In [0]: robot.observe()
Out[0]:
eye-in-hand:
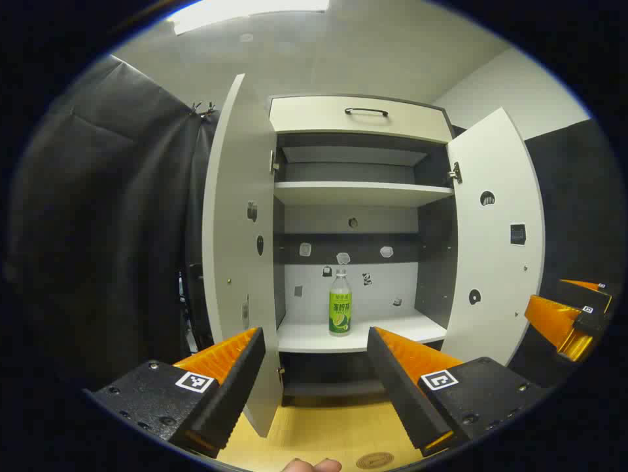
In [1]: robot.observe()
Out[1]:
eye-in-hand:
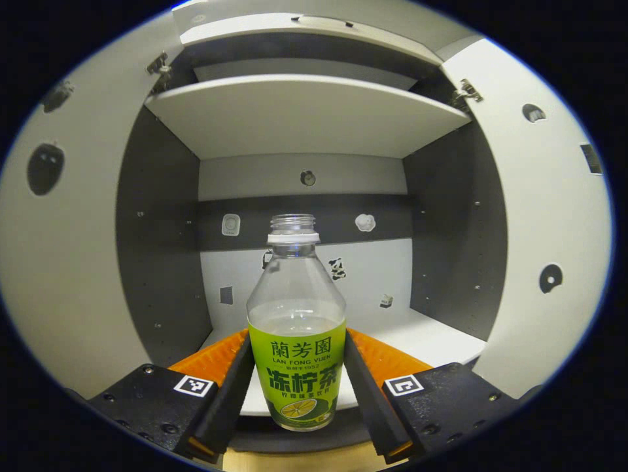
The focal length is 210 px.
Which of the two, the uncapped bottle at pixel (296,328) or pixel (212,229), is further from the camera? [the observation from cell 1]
Pixel (212,229) lies farther out.
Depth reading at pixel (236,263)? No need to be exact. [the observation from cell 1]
Depth: 384 millimetres.
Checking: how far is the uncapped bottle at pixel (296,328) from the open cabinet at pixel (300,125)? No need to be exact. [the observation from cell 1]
Looks like 331 millimetres.
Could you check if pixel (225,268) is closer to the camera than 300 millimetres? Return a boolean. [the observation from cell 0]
true
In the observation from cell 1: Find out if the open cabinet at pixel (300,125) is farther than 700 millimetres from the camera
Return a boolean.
false
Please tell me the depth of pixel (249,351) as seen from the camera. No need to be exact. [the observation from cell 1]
Close to 109 millimetres.
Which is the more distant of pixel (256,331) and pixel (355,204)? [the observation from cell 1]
Pixel (355,204) is farther.
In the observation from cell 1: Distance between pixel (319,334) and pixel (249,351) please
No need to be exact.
Around 51 millimetres.
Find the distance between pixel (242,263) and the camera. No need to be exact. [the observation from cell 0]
Its depth is about 269 millimetres.
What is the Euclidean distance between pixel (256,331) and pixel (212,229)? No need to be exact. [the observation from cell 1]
They're about 329 millimetres apart.
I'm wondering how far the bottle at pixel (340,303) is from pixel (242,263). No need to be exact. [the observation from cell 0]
Around 332 millimetres, point to point.
